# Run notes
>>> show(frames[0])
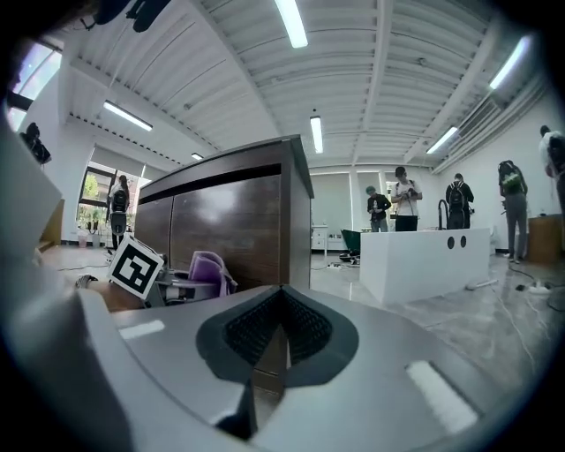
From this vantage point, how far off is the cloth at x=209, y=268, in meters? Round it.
0.2
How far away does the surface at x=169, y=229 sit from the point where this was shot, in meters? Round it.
0.4
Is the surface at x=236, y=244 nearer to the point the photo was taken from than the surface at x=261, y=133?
Yes.
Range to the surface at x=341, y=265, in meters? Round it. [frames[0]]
2.2
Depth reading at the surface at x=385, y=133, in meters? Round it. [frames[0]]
2.4
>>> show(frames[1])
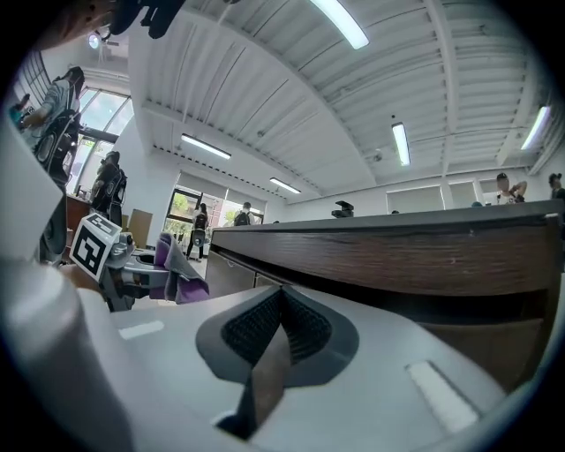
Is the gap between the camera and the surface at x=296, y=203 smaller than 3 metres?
No.
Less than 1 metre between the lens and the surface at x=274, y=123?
No.
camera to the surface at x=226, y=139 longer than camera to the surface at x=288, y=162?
No.
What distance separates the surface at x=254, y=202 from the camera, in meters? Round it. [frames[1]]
5.4
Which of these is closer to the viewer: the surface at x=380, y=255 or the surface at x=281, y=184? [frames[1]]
surface at x=380, y=255
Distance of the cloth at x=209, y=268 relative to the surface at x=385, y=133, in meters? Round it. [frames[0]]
4.1
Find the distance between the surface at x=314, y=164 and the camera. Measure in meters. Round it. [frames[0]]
4.1
